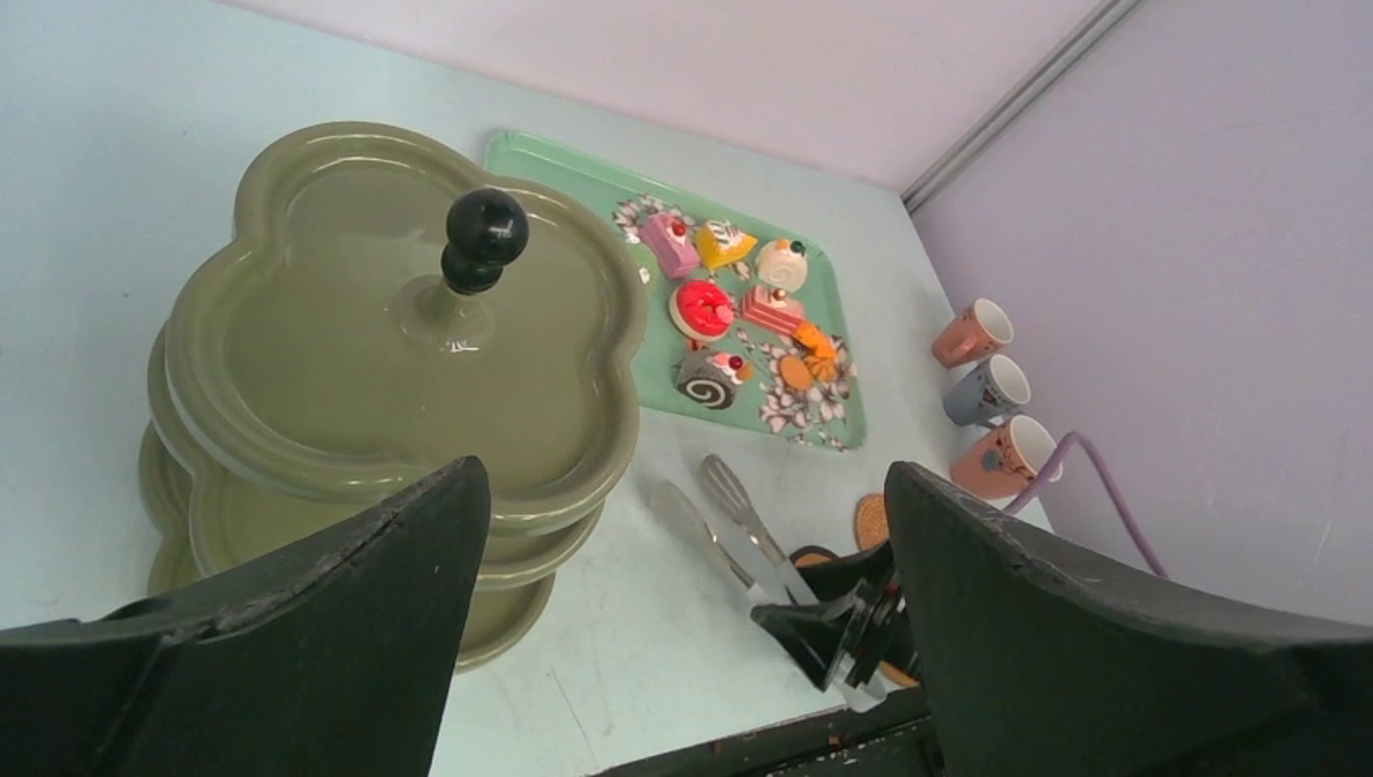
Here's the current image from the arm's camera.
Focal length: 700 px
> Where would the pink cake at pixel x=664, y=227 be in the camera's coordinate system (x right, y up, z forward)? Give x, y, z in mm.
[-28, 173, 740]
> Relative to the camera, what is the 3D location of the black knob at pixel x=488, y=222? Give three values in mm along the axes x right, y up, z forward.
[-73, 60, 248]
